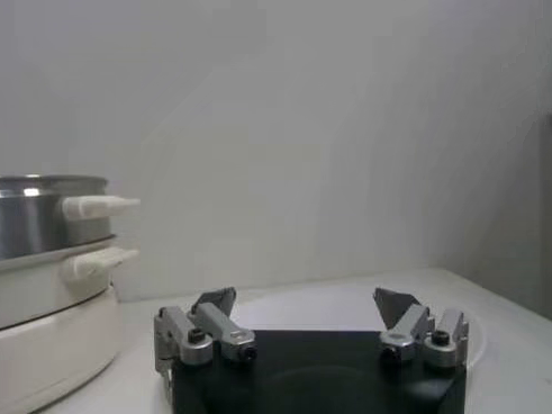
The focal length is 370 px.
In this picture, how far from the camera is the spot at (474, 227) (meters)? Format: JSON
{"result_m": 0.728}
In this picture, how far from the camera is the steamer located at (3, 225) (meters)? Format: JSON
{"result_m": 0.330}
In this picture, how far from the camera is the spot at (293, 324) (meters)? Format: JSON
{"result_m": 0.499}
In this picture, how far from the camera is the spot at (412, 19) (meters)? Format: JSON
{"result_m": 0.693}
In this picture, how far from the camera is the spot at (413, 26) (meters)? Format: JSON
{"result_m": 0.694}
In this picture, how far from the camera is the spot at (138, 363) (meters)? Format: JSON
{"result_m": 0.440}
